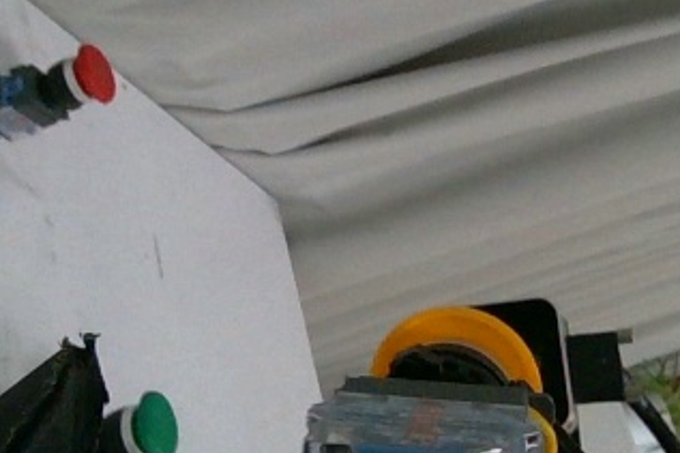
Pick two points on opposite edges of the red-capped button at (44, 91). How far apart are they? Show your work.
Physical size ≈ 3.6 cm
Opposite edges: (36, 66), (55, 123)
Size in the image = √((55 − 36)² + (123 − 66)²) = 60 px
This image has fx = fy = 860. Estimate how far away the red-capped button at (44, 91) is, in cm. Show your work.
Depth = focal length × physical size ÷ size in the image = 860 × 3.6 ÷ 60 = 51.6 cm
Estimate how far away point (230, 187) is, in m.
0.902
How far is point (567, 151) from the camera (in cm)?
102.9
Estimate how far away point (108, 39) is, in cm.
66.4
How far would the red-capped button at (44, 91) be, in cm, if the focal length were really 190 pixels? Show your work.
Depth = focal length × physical size ÷ size in the image = 190 × 3.6 ÷ 60 = 11.4 cm
